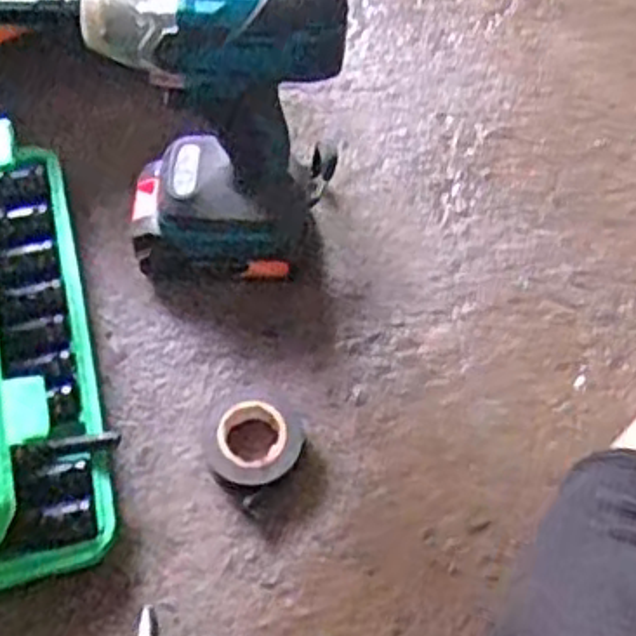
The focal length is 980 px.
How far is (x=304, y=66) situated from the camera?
0.48 m

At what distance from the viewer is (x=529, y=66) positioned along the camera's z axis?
729mm

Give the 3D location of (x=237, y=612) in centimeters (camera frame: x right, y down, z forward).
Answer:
(-4.4, 16.1, 55.0)

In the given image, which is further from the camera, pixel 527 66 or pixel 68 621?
pixel 527 66

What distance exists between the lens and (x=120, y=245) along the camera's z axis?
65.3 cm

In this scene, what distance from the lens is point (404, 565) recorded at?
0.56 meters

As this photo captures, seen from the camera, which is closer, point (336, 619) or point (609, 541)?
point (609, 541)

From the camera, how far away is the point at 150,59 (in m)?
0.47

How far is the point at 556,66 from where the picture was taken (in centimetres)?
73.1

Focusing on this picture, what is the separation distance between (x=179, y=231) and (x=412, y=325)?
16.1 cm

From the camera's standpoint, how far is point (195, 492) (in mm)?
580

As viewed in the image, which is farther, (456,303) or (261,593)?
(456,303)

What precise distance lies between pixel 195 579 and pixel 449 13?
471 millimetres

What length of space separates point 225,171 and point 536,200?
0.22 metres

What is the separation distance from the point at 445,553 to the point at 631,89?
1.256ft

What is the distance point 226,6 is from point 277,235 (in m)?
0.20

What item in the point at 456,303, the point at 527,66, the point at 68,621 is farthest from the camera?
the point at 527,66

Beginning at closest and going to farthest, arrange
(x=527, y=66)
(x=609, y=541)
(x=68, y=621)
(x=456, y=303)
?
(x=609, y=541) < (x=68, y=621) < (x=456, y=303) < (x=527, y=66)

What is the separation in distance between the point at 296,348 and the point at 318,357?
0.01 meters

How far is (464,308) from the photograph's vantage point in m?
0.64

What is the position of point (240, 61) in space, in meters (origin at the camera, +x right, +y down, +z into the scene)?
(-0.038, -0.126, 0.475)

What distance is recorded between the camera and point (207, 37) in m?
0.46

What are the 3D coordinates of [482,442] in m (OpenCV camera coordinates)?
(0.099, 0.075, 0.595)
